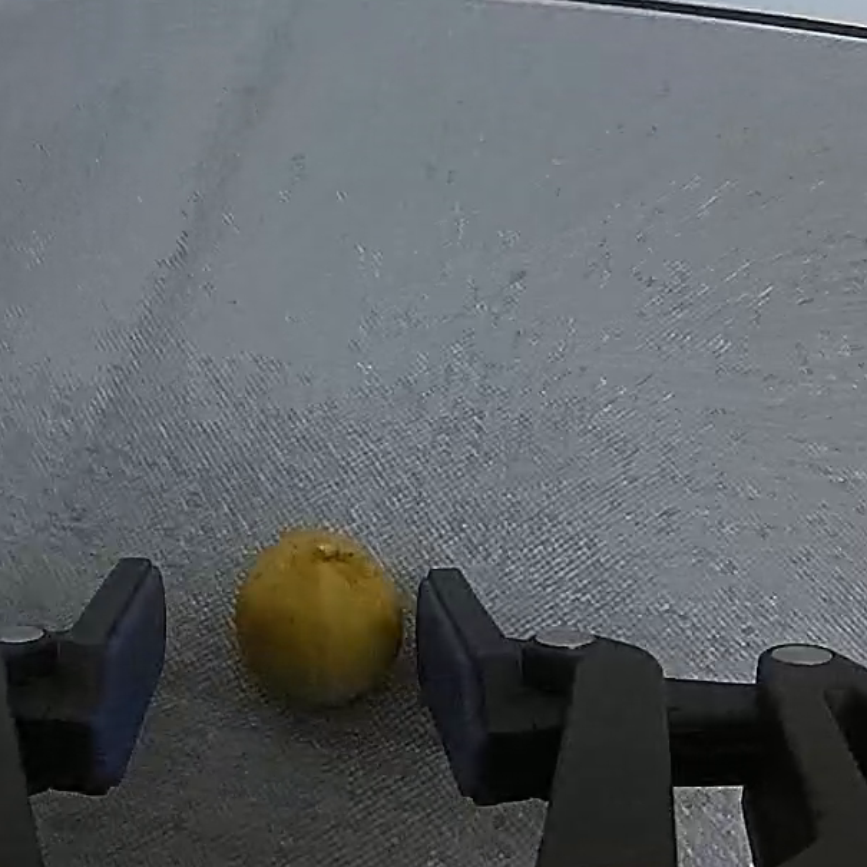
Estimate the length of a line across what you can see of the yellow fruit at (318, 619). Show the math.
Actual span ≈ 2.8 cm
Opposite edges: (318, 529), (318, 708)
Span in pixels = 708 − 529 = 179 px
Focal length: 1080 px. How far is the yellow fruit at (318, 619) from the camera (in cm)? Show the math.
Distance from the camera = focal length × actual span ÷ span in pixels = 1080 × 2.8 ÷ 179 = 16.9 cm
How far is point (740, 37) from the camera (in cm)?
26.1
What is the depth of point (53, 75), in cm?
28.8
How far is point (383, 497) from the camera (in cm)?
18.9
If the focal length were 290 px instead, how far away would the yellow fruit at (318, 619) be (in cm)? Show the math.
Distance from the camera = focal length × actual span ÷ span in pixels = 290 × 2.8 ÷ 179 = 4.5 cm
